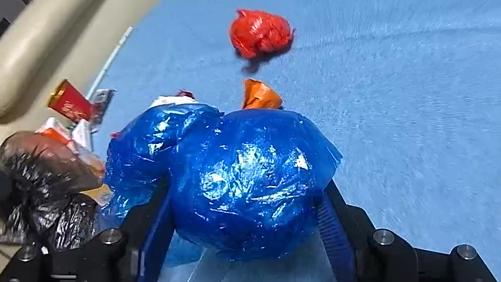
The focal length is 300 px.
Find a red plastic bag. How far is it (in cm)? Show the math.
Pixel: (258, 32)
Endpoints: (229, 32), (292, 37)
Span in the image = sqrt((292 - 229)**2 + (37 - 32)**2) = 63 px
Real span ~ 7.1 cm
Depth = focal length * real span / span in the image = 300 * 7.1 / 63 = 33.8 cm
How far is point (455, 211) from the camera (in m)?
0.144
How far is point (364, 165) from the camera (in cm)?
20.3
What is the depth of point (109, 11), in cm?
70.2
